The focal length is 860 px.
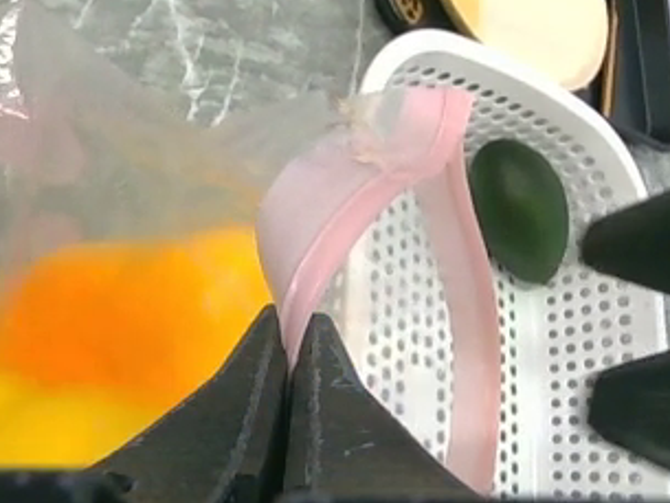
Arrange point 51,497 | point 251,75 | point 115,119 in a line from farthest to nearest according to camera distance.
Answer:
1. point 251,75
2. point 115,119
3. point 51,497

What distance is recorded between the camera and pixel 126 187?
383 mm

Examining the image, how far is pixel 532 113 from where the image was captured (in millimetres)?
504

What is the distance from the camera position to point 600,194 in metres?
0.54

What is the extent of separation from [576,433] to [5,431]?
38.0 cm

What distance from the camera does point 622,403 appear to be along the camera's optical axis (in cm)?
15.6

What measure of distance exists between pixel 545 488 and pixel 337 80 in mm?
278

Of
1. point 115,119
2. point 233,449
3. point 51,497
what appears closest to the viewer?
point 51,497

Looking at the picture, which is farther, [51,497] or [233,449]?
[233,449]

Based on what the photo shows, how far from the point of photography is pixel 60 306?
0.26 meters

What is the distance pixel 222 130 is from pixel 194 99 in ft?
0.07

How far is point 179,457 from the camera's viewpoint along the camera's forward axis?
84 mm

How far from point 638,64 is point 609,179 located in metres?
0.25

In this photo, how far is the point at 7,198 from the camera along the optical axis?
0.34m

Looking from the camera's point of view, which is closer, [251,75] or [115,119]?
[115,119]

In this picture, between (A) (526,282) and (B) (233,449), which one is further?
(A) (526,282)

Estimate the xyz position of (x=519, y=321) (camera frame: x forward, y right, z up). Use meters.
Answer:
(0.558, 0.119, -0.045)

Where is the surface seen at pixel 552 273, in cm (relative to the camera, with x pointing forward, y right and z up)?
(54.7, 13.8, -1.4)

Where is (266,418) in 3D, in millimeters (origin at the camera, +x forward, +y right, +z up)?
(98, -8, -19)

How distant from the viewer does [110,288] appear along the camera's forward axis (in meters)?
0.27

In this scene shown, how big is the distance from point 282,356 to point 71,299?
15.9 centimetres

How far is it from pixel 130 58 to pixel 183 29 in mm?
38

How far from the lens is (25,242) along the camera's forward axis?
332 mm
